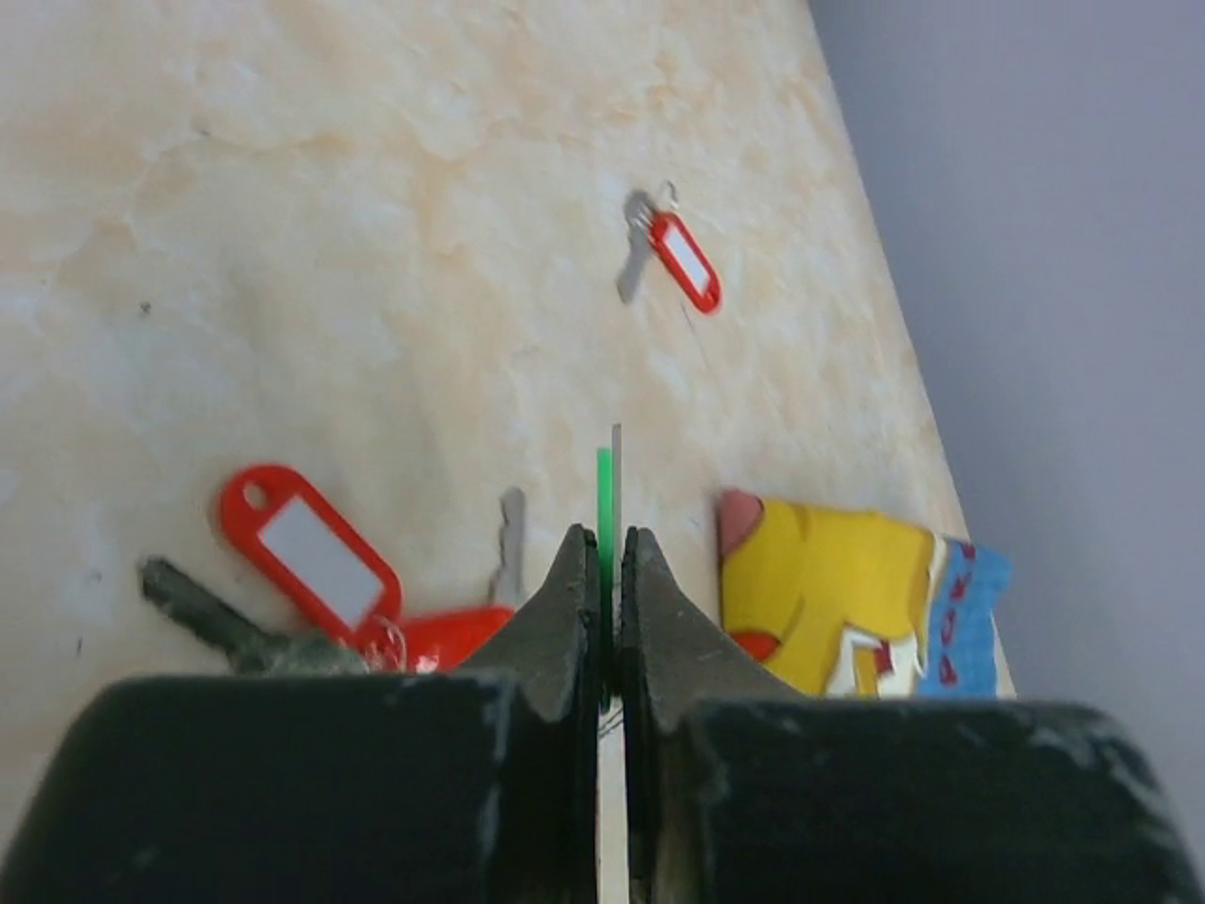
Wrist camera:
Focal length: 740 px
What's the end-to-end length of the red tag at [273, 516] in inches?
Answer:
2.0 inches.
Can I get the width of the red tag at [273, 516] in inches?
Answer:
0.8 inches.
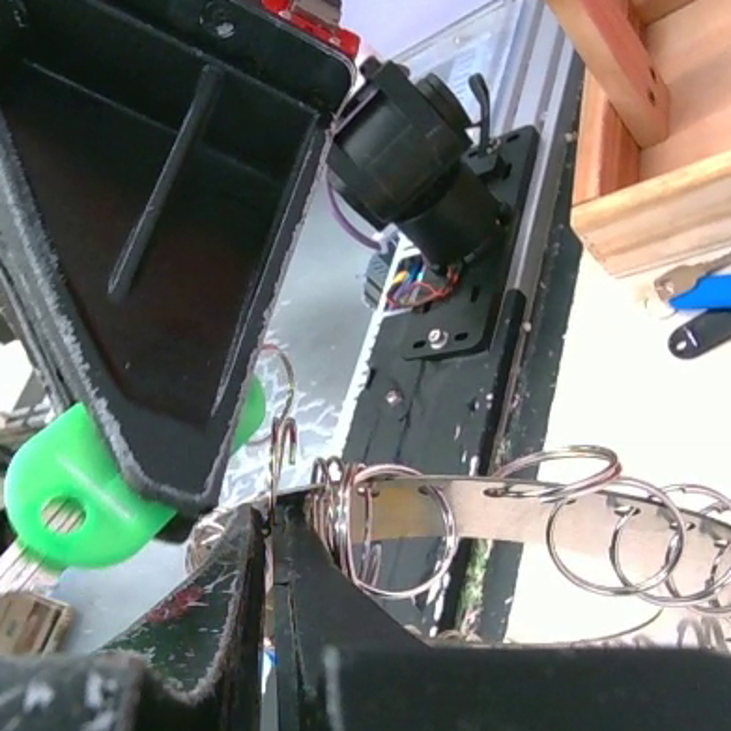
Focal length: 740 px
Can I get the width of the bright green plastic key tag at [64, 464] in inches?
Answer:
0.8 inches.
